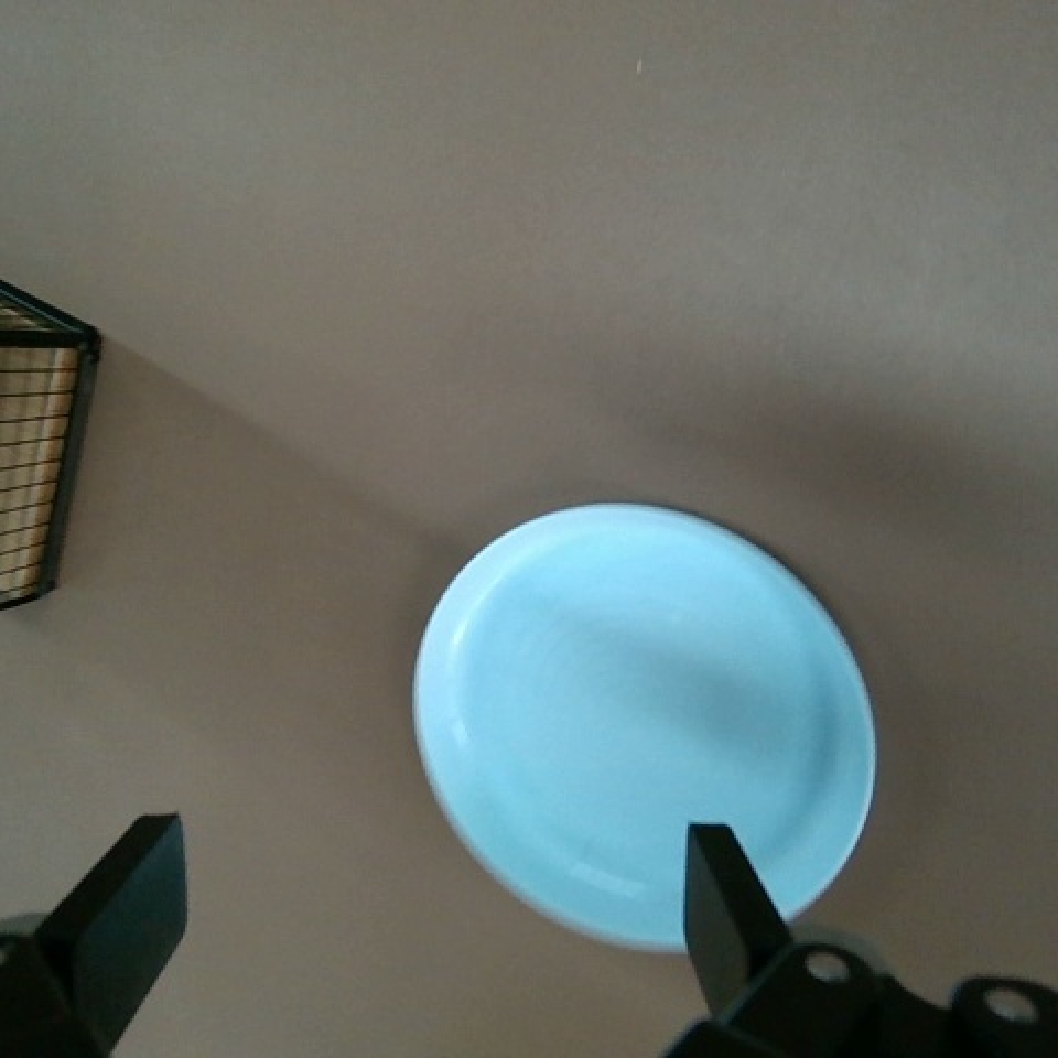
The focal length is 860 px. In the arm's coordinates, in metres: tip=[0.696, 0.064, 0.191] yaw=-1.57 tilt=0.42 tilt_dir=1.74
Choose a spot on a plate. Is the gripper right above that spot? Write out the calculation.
Plate: pixel (633, 677)
Where the gripper would land: (660, 603)
Gap right in the picture: about -0.011 m
Gap up in the picture: about -0.032 m
Picture right, in the arm's axes = (cos(yaw), sin(yaw)) = (cos(-1.57), sin(-1.57)) = (0.001, -1.000)
Picture up, in the arm's axes = (-sin(yaw), cos(yaw)) = (1.000, 0.001)
Move = gap right * picture right + gap up * picture up = -0.011 * (0.001, -1.000) + (-0.032) * (1.000, 0.001) = (-0.032, 0.011) m
Goal = tip + move = (0.696, 0.064) + (-0.032, 0.011) = (0.664, 0.075) m
Length of the move = sqrt((-0.032)^2 + 0.011^2) = 0.034 m
Lined up (within 0.02 m)? 0.034 >= 0.02, so no
